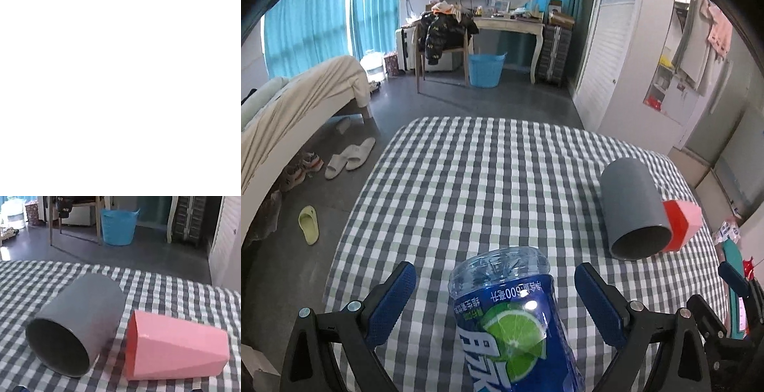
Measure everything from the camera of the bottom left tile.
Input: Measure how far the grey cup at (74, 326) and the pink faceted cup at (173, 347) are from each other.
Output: ~0.084 m
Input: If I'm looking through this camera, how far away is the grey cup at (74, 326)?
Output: ~0.170 m
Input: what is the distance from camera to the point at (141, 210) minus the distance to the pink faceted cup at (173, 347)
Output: ~2.337 m
